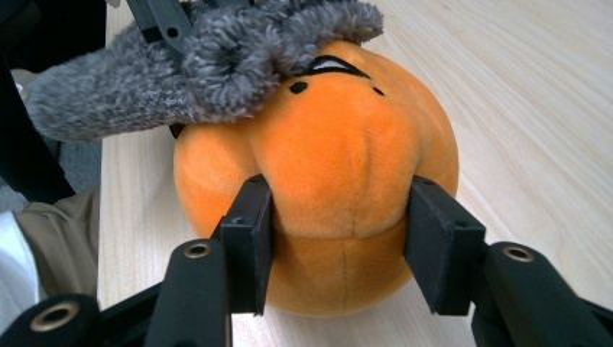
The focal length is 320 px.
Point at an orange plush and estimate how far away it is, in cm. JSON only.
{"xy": [350, 132], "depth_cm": 7.8}
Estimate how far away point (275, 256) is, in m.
0.09
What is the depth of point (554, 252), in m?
0.17
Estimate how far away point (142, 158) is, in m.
0.23
